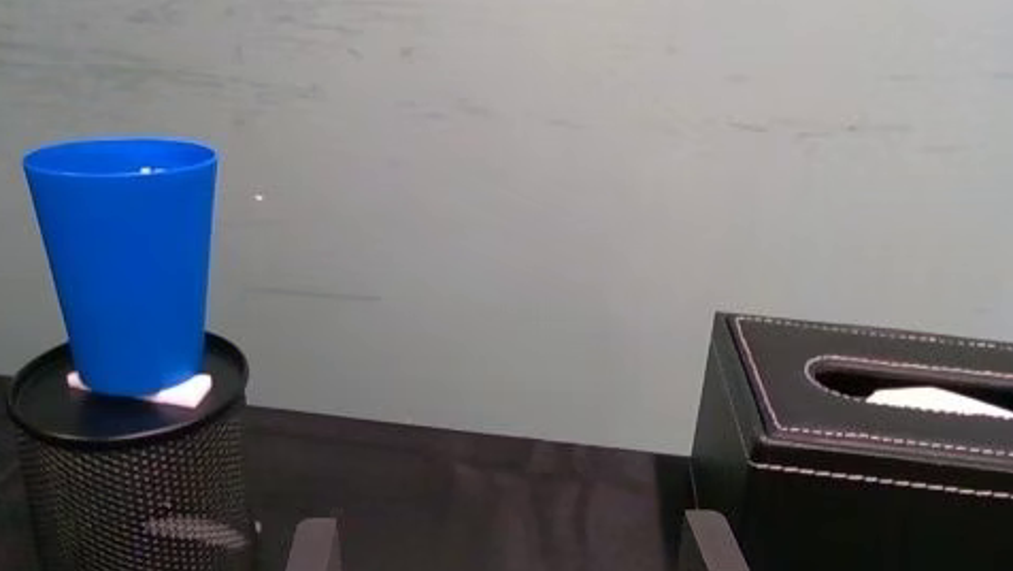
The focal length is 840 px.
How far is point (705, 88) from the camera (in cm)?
68.3
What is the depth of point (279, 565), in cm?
35.7
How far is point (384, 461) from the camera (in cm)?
43.9
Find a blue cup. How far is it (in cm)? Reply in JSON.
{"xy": [126, 258], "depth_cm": 26.7}
